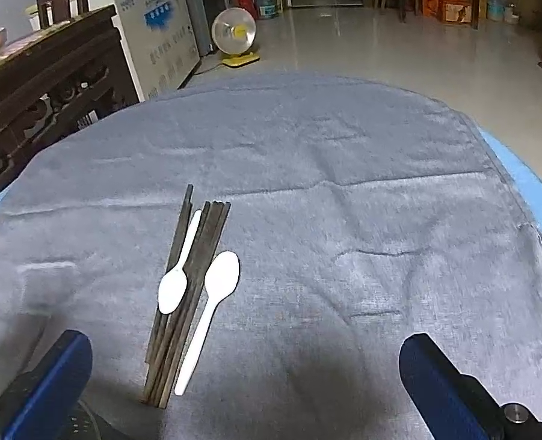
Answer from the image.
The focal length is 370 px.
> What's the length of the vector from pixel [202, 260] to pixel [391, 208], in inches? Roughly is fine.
8
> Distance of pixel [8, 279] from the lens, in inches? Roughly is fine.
15
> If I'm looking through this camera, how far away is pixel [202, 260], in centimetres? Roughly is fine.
37
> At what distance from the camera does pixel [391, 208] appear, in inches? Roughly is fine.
15
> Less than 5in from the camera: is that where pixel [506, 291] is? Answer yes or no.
No
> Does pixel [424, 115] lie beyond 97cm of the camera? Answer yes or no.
No
